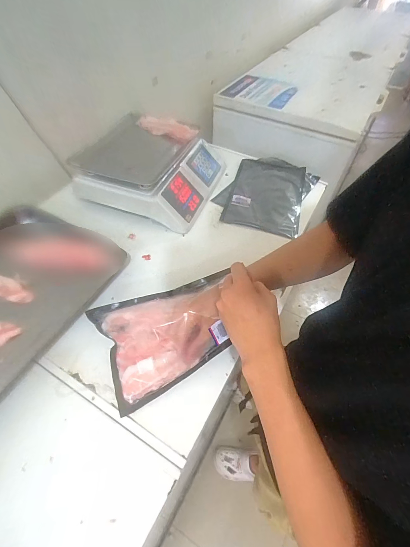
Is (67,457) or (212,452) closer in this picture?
(67,457)

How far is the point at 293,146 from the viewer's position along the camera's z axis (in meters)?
1.147

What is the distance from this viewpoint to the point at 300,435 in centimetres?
30.5

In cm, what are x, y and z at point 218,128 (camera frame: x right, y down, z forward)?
(5.8, -64.0, 119.7)

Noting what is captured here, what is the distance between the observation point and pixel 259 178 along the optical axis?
0.823 m

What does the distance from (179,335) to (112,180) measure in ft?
1.369

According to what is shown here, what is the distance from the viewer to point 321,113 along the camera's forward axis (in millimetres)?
1069

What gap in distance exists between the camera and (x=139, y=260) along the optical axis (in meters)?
0.616

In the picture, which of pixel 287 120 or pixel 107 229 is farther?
pixel 287 120

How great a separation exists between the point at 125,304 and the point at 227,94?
1094 millimetres

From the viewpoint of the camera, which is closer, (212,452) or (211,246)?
(211,246)

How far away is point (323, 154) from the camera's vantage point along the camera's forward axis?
111.7cm

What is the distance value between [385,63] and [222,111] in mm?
950

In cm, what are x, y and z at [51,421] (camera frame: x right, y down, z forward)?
(-23.8, 23.1, 42.3)

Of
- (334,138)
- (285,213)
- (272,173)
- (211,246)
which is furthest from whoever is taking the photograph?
(334,138)

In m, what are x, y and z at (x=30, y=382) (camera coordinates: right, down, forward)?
(-0.290, 0.180, 0.451)

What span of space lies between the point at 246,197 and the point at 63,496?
72.2cm

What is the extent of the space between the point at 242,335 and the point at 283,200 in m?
0.529

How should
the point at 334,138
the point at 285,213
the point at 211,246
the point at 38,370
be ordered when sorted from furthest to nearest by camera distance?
1. the point at 334,138
2. the point at 285,213
3. the point at 211,246
4. the point at 38,370

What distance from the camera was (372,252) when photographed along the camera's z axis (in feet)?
1.290

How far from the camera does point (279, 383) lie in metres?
0.332

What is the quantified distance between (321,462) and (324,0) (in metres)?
2.632

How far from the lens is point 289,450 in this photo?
0.300 meters
